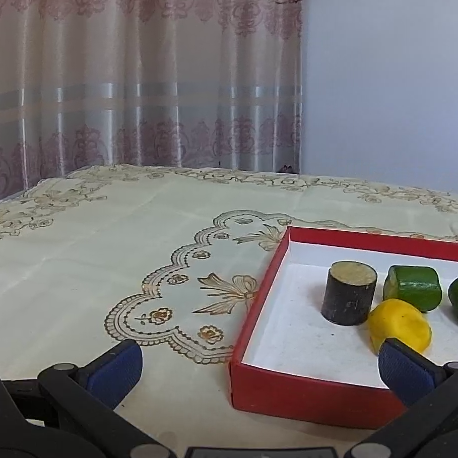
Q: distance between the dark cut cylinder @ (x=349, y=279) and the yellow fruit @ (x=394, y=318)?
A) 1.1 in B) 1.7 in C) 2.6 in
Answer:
B
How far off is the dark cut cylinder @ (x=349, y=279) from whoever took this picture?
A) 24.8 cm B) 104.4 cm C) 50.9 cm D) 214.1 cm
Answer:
A
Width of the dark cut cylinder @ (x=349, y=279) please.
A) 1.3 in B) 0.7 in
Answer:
A
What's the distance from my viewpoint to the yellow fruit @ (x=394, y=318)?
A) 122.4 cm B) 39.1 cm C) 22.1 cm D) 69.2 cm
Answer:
C
